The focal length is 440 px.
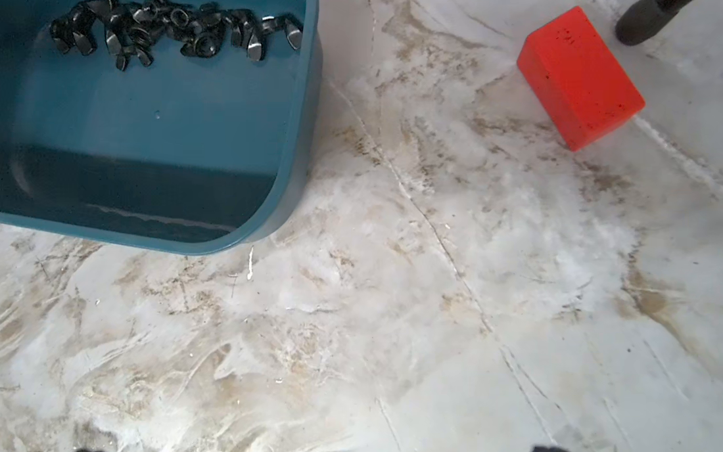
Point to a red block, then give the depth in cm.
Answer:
(579, 76), 22.3 cm

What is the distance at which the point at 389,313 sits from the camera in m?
0.250

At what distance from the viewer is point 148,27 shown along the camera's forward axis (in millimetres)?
280

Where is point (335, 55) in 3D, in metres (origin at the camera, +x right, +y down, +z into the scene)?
(-0.018, -0.099, 0.272)

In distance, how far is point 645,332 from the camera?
233 millimetres

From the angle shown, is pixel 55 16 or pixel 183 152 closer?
pixel 183 152

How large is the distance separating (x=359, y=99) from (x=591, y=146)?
0.420 ft

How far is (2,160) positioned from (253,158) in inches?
7.03

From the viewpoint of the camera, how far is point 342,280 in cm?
25.6

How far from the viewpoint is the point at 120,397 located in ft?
0.875

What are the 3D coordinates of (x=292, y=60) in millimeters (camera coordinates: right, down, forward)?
(-45, -97, 273)

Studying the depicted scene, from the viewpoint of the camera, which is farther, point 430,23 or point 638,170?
point 430,23

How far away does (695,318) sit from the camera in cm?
23.1

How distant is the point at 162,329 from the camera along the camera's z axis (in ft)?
0.878

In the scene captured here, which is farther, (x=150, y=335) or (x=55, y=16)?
(x=55, y=16)

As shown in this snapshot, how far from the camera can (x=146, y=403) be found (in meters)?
0.264

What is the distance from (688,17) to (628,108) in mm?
74

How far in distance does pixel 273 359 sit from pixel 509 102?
0.192 metres
